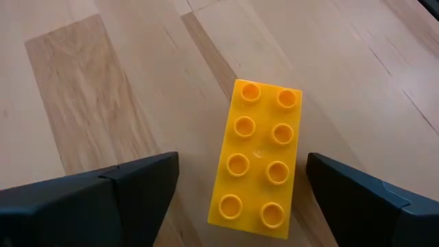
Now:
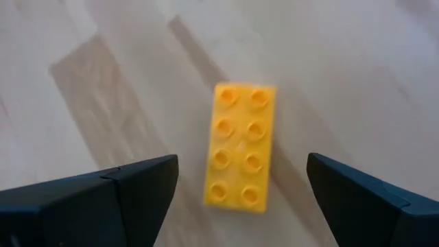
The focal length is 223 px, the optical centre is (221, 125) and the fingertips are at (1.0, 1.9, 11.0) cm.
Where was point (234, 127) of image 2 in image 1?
[255, 129]
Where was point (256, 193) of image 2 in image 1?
[279, 212]
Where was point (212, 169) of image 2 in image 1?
[224, 176]
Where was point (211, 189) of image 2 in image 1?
[221, 202]
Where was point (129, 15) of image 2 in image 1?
[138, 2]
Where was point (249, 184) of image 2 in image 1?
[270, 200]
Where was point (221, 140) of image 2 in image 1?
[237, 143]
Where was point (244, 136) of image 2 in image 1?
[266, 140]
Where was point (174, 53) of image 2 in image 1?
[183, 47]
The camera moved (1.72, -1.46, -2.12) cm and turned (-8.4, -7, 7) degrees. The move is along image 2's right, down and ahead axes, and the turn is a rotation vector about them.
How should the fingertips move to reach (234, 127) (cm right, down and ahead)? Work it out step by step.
In image 1: (255, 129)
Lens distortion: small
Corrected for the turn = (255, 129) rotated by (8.4, 7, -7) degrees = (282, 90)
Disparity in x = 282 - 234 = 48 px
Pixels from centre = 282 - 221 = 61 px
Depth = (focal length * move right - pixels from centre * move ahead) / disparity = (223 * 1.72 - 61 * (-2.12)) / 48 = (383.56 - (-129.32)) / 48 = 512.88 / 48 = 10.7 cm
Right of the camera = (x - centre x) * depth / focal length = (234 - 221) * 10.7 / 223 = 0.6 cm
Down from the camera = (y - centre y) * depth / focal length = (127 - 125) * 10.7 / 223 = 0.1 cm
From the fingertips = (right, down, depth) - fingertips = (0.6, 0.1, 10.7) - (1.0, 1.9, 11.0) = (-0.4, -1.8, -0.3) cm
Between the fingers? maybe
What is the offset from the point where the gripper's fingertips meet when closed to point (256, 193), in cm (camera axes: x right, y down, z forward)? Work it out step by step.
In image 1: (279, 212)
Lens distortion: small
Corrected for the turn = (279, 212) rotated by (8.4, 7, -7) degrees = (314, 170)
Disparity in x = 314 - 256 = 58 px
Pixels from centre = 314 - 221 = 93 px
Depth = (focal length * move right - pixels from centre * move ahead) / disparity = (223 * 1.72 - 93 * (-2.12)) / 58 = (383.56 - (-197.16)) / 58 = 580.72 / 58 = 10.0 cm
Right of the camera = (x - centre x) * depth / focal length = (256 - 221) * 10.0 / 223 = 1.6 cm
Down from the camera = (y - centre y) * depth / focal length = (193 - 125) * 10.0 / 223 = 3.0 cm
From the fingertips = (right, down, depth) - fingertips = (1.6, 3.0, 10.0) - (1.0, 1.9, 11.0) = (0.6, 1.1, -1.0) cm
Between the fingers? yes
